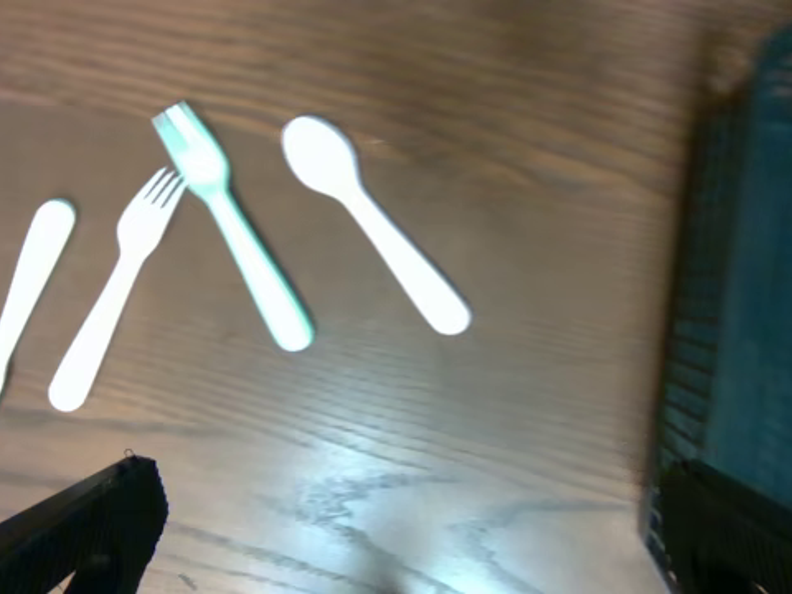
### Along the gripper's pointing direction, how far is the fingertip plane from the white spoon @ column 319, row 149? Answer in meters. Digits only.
0.255

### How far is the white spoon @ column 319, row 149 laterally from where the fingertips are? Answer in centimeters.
5.1 to the left

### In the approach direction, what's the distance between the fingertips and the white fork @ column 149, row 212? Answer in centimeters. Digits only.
24.2

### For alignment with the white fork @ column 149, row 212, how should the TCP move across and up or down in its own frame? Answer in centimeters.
15.5 to the left and 2.4 down

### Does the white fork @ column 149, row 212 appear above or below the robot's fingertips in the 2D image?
above

